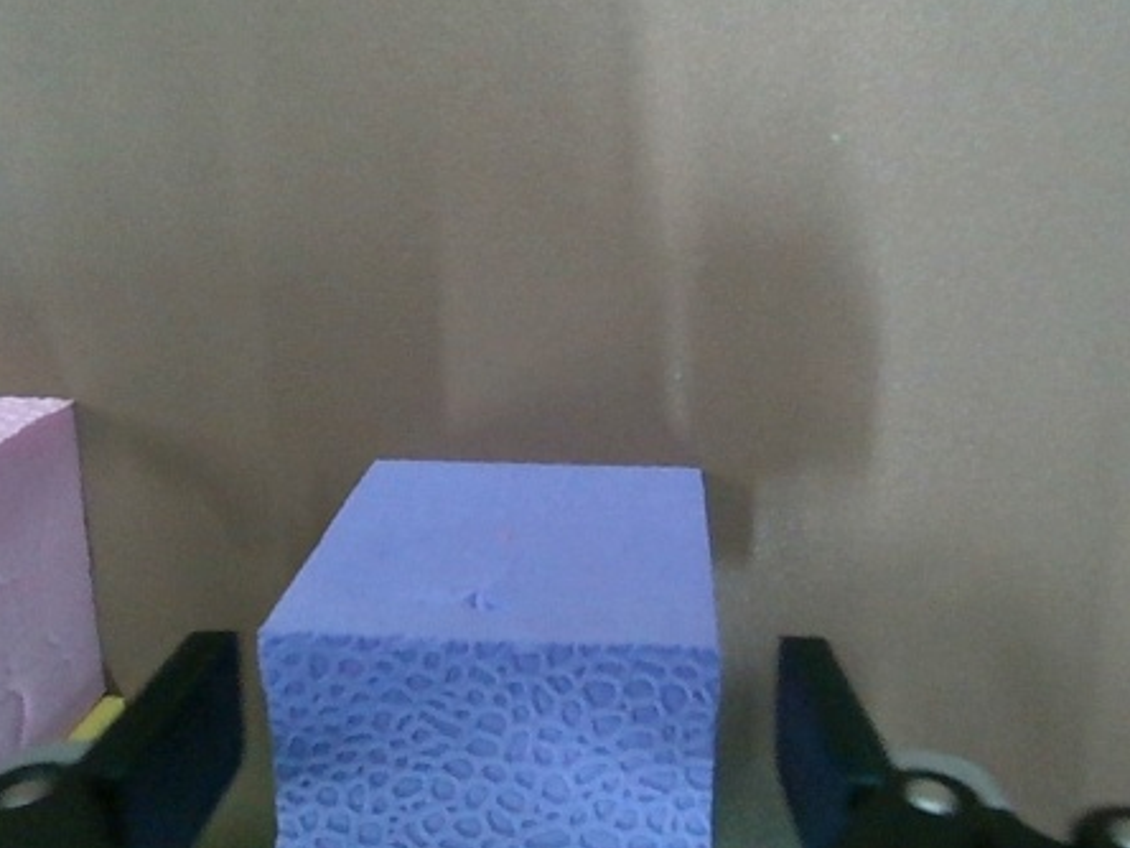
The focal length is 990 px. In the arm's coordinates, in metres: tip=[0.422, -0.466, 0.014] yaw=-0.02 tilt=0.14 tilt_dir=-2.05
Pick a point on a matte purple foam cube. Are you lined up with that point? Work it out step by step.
Matte purple foam cube: at (492, 727)
Spot straight below the gripper: (508, 699)
Error right in the picture ≈ 0.003 m
Error up in the picture ≈ 0.020 m, ignoring height (the point only appears below the landing spot because of the viewpoint)
Picture right, in the arm's axes = (cos(yaw), sin(yaw)) = (cos(-0.02), sin(-0.02)) = (1.000, -0.020)
Picture up, in the arm's axes = (-sin(yaw), cos(yaw)) = (0.020, 1.000)
Move = error right × picture right + error up × picture up = 0.003 × (1.000, -0.020) + 0.020 × (0.020, 1.000) = (0.003, 0.020) m
Goal = tip + move = (0.422, -0.466) + (0.003, 0.020) = (0.425, -0.446) m
Distance to move = √(0.003² + 0.020²) = 0.02022 m
Lined up (within 0.02 m)? 0.02022 ≥ 0.02, so no
